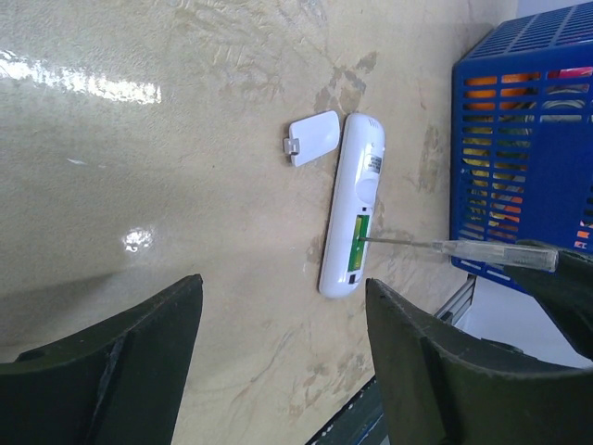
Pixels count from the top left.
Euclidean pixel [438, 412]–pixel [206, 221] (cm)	14
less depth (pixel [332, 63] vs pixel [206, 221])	pixel [206, 221]
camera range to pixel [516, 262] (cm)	20
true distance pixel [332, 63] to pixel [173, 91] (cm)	13
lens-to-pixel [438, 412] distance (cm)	7
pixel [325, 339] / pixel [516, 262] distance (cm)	17
